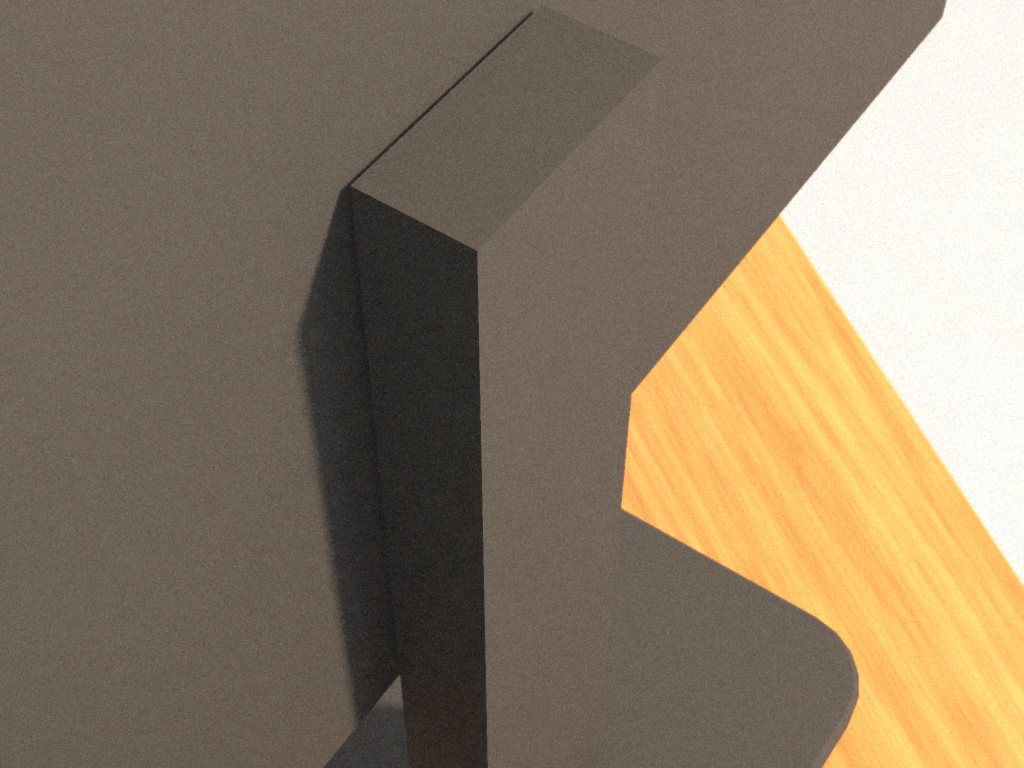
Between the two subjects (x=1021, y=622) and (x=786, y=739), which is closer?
(x=786, y=739)

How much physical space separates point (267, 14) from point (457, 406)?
0.09m

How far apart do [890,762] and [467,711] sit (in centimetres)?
18.2

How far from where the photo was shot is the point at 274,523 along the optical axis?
308 mm

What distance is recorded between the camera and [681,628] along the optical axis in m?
0.53

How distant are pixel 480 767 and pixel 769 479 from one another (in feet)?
0.68

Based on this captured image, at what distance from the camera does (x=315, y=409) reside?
30.1 centimetres

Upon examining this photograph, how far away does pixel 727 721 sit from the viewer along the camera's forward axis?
511mm

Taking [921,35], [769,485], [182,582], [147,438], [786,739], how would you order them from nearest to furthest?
[147,438] < [182,582] < [786,739] < [921,35] < [769,485]

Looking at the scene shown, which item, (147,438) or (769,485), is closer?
(147,438)

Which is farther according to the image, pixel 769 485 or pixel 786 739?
pixel 769 485

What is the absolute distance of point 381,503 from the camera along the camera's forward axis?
1.133 feet

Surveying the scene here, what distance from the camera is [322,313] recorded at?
0.941 ft

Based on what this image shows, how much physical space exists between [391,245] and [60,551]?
0.235ft

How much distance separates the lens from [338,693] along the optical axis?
0.37 metres

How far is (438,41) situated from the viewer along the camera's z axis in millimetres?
278

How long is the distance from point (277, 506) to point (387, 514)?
1.65 inches

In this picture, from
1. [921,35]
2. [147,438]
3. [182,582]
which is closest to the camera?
[147,438]

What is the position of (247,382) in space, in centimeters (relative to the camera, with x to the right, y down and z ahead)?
(-4.3, 0.0, 27.6)

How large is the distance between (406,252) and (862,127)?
5.593 ft

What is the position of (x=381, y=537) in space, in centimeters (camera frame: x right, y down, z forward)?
(-2.7, 3.2, 35.4)

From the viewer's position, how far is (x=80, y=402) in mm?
239

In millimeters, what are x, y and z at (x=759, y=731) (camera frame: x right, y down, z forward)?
(74, 104, 509)
